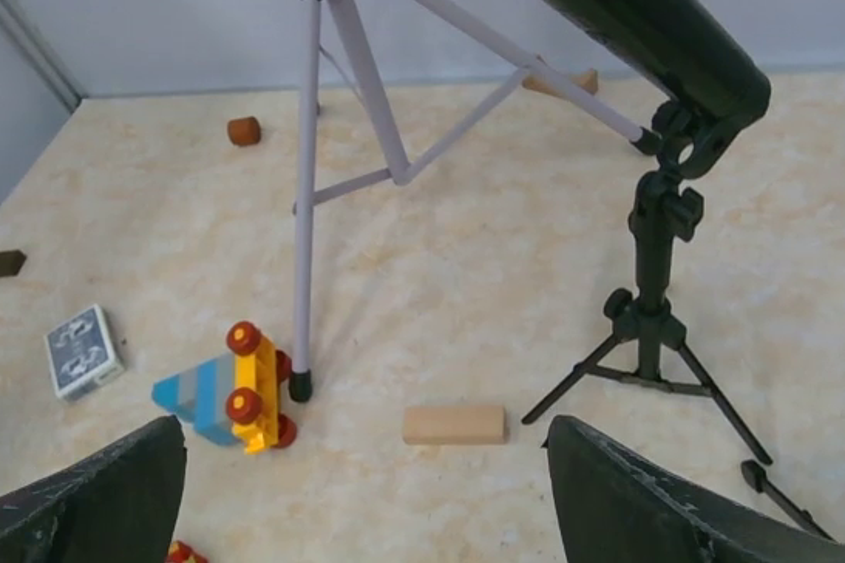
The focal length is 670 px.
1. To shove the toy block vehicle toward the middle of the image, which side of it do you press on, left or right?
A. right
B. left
B
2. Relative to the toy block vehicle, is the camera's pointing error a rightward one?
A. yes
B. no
A
